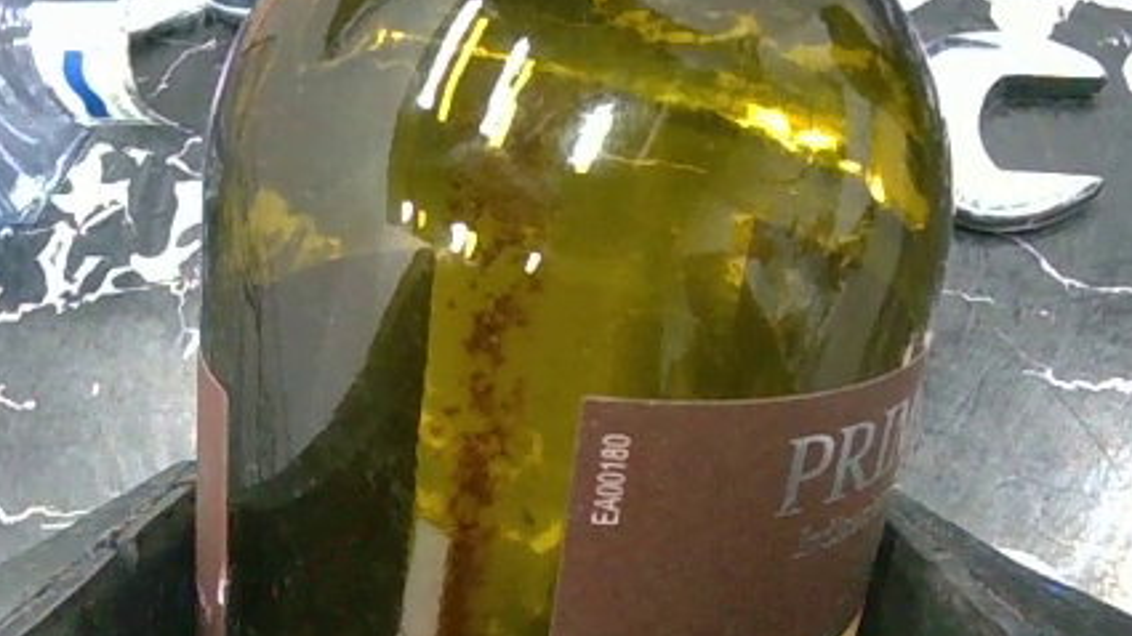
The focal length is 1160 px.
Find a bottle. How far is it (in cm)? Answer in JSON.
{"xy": [576, 176], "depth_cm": 8.3}
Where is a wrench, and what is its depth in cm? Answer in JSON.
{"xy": [1008, 200], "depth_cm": 23.4}
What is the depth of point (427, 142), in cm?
8.4
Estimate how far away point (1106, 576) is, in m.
0.215
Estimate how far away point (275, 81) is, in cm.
9.2
